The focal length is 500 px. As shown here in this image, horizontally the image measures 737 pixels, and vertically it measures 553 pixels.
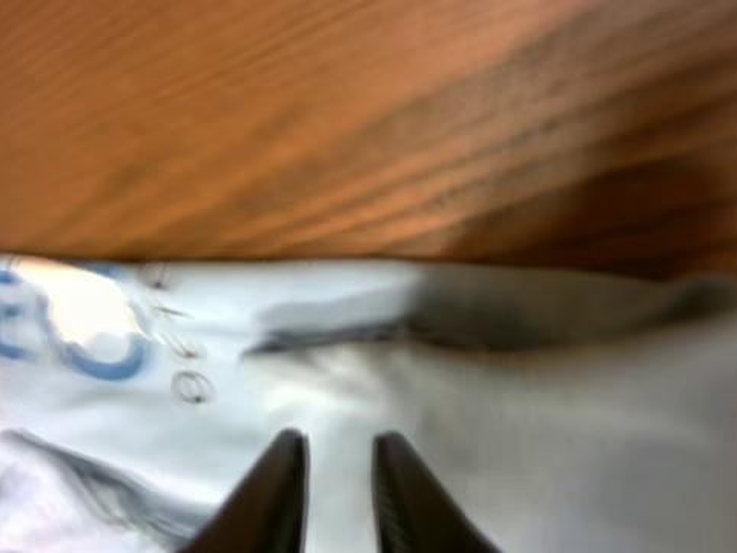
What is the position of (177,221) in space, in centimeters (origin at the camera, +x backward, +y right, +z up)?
(-17.5, -6.9, 2.0)

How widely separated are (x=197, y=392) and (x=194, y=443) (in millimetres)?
23

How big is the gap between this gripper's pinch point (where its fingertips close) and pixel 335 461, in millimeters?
83

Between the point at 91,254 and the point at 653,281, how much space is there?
19.9 centimetres

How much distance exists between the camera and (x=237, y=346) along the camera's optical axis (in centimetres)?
17.6

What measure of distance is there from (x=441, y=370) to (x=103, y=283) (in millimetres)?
135

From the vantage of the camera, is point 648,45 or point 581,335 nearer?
point 648,45

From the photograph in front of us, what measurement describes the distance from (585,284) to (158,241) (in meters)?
0.144

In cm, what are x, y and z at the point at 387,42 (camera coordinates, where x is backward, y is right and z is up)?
(-12.6, 0.5, 6.0)

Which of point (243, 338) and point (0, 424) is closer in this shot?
point (243, 338)

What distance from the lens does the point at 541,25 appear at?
4.44 inches

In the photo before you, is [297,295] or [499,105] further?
[297,295]

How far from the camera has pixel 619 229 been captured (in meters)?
0.121

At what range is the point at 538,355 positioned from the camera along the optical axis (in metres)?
0.134

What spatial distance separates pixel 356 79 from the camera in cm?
13.3

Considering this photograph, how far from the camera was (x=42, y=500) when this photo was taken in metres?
0.257

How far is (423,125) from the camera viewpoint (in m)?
0.130

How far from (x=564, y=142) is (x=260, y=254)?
0.319 feet

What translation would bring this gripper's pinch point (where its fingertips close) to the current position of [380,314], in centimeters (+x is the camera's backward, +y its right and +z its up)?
(-5.7, 0.9, 2.3)

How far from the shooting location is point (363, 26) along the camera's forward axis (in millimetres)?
127

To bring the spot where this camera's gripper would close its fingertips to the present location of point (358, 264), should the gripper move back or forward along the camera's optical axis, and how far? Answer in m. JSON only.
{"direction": "forward", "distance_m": 0.056}

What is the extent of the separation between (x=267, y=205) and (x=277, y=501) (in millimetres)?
109

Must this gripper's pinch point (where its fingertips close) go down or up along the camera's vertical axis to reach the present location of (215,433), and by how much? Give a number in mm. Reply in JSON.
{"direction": "down", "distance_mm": 28}

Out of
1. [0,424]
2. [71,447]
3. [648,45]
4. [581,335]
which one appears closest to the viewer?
[648,45]

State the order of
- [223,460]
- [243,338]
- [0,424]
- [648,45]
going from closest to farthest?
1. [648,45]
2. [243,338]
3. [223,460]
4. [0,424]

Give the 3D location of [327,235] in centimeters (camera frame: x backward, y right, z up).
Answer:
(-15.3, -1.3, 1.3)

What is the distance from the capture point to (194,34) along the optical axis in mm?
147
